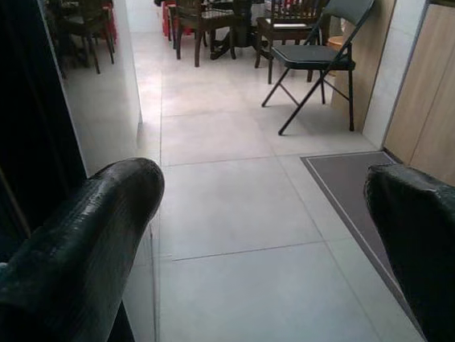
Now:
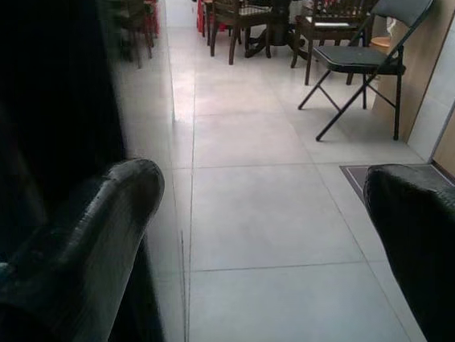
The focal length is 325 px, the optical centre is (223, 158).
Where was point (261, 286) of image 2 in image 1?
[228, 270]
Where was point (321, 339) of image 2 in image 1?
[283, 313]
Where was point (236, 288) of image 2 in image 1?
[205, 274]
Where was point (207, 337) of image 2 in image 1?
[178, 321]
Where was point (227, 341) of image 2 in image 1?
[197, 322]
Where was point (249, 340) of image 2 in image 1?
[218, 320]
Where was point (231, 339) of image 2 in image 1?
[201, 321]
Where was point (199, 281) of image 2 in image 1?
[169, 270]
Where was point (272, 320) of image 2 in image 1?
[239, 300]
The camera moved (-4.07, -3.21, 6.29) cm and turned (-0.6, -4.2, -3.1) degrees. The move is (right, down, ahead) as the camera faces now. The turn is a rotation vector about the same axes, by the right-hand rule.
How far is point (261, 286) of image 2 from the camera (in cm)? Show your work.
In image 1: (228, 270)
Lens distortion: small
Corrected for the turn = (228, 270) rotated by (0.6, 4.2, 3.1) degrees = (246, 267)
Shift in y = 267 − 286 = -19 px
Pixels from centre = 267 − 158 = 109 px
Depth = (focal length × move down − pixels from centre × move ahead) ÷ shift = (325 × (-3.21) − 109 × 6.29) ÷ (-19) = (-1043.25 − 685.61) ÷ (-19) = -1728.86 ÷ (-19) = 91.0 cm
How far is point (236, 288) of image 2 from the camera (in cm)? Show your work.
In image 1: (205, 274)
Lens distortion: small
Corrected for the turn = (205, 274) rotated by (0.6, 4.2, 3.1) degrees = (223, 269)
Shift in y = 269 − 288 = -19 px
Pixels from centre = 269 − 158 = 111 px
Depth = (focal length × move down − pixels from centre × move ahead) ÷ shift = (325 × (-3.21) − 111 × 6.29) ÷ (-19) = (-1043.25 − 698.19) ÷ (-19) = -1741.44 ÷ (-19) = 91.7 cm
